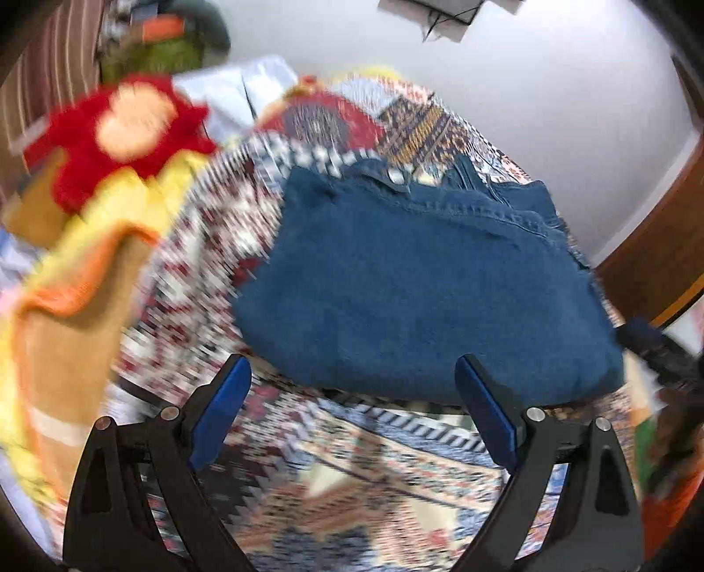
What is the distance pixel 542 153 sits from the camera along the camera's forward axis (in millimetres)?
1159

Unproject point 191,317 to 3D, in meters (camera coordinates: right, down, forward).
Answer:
(-0.114, 0.024, 0.164)

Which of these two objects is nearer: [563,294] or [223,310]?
[223,310]

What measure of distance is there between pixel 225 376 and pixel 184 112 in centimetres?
43.5

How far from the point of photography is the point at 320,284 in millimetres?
196

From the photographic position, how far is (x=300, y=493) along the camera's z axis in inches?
5.83

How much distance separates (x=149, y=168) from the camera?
256 millimetres

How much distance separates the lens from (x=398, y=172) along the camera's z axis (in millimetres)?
286

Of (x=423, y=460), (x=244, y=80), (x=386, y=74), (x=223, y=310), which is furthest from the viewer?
(x=386, y=74)

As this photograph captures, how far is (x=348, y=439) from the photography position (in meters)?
0.175

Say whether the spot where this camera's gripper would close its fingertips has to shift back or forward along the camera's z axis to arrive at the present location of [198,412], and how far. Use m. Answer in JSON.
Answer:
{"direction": "back", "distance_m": 0.064}

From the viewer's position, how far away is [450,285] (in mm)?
224

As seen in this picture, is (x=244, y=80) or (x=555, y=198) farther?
(x=555, y=198)

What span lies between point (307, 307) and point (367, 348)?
4.9cm

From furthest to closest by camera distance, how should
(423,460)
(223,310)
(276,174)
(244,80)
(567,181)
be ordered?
1. (567,181)
2. (244,80)
3. (276,174)
4. (223,310)
5. (423,460)

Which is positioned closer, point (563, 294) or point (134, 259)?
point (134, 259)

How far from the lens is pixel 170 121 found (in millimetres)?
281

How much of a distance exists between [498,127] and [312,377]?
1.553m

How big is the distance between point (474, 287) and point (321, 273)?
0.448ft

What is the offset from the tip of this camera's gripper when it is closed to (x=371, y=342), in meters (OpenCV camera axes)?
(0.013, 0.006, 0.053)

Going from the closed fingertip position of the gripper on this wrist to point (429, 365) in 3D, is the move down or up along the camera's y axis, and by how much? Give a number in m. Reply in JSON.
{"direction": "down", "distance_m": 0.024}

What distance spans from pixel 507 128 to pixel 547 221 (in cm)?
124.1

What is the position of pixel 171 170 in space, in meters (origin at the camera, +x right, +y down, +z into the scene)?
(-0.251, -0.155, 0.288)

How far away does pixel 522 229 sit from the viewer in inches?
10.49

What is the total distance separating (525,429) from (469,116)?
1522 mm

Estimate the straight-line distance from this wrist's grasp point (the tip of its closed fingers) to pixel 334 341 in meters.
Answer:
0.048

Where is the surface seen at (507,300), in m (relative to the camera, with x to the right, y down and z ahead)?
(0.146, 0.016, 0.227)
